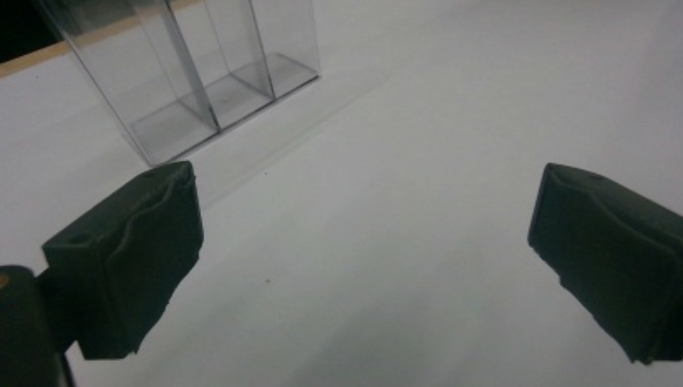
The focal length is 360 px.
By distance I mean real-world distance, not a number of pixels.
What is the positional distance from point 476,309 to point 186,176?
0.107 metres

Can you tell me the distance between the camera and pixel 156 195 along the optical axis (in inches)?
2.97

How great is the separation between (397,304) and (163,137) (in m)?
0.149

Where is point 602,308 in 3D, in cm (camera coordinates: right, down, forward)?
(5.3, 2.3, 7.3)

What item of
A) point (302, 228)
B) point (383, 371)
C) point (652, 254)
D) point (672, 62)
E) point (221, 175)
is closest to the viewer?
point (652, 254)

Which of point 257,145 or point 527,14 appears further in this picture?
point 527,14

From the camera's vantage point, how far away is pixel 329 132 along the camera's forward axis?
8.32 inches

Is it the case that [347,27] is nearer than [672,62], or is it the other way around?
[672,62]

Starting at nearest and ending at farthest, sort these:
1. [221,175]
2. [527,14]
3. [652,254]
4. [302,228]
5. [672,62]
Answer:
[652,254], [302,228], [221,175], [672,62], [527,14]

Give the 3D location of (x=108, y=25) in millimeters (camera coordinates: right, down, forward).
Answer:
(-100, -72, 152)

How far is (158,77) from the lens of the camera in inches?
6.90

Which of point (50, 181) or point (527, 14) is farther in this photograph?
point (527, 14)

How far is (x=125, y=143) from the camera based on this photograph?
0.724 feet

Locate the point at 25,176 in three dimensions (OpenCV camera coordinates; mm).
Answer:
(-183, -10, 206)

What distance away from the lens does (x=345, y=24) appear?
1.063 ft

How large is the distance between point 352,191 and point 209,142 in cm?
9.5

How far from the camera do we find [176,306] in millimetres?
141

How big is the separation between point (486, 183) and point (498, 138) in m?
0.037

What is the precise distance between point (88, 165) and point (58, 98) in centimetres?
10.6

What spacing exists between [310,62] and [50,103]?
0.656ft

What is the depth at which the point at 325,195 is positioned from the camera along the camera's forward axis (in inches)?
6.94

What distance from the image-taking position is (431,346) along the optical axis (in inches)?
4.82

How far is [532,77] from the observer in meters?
0.236
